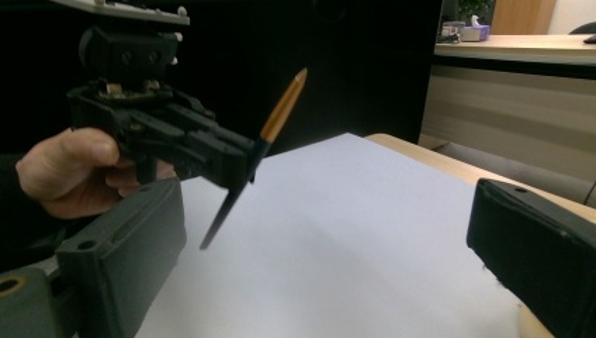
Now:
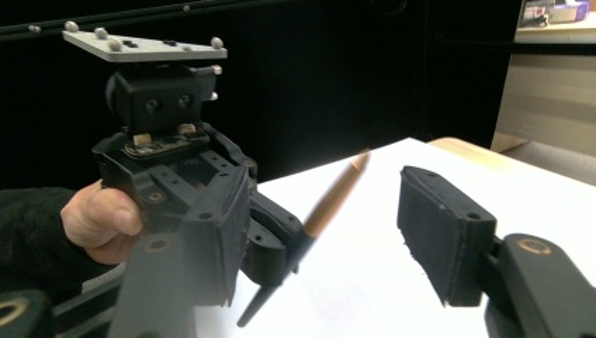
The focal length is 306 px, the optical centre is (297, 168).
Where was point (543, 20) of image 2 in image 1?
[456, 38]
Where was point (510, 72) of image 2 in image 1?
[431, 81]
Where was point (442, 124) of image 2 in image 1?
[376, 123]
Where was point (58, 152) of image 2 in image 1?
out of view
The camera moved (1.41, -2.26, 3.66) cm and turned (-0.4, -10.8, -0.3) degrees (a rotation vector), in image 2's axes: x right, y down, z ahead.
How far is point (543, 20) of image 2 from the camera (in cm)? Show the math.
Match in image 1: (456, 38)
Lens distortion: small
Corrected for the turn = (456, 38) rotated by (0.4, 10.8, 0.3) degrees = (540, 19)
Shift in x = 540 - 543 = -3 px, too small to triangulate
Depth by eye ≈ 151.1 cm
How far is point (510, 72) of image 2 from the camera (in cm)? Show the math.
Match in image 1: (431, 81)
Lens distortion: small
Corrected for the turn = (431, 81) rotated by (0.4, 10.8, 0.3) degrees = (508, 70)
Shift in x = 508 - 510 = -2 px, too small to triangulate
Depth by eye ≈ 148.7 cm
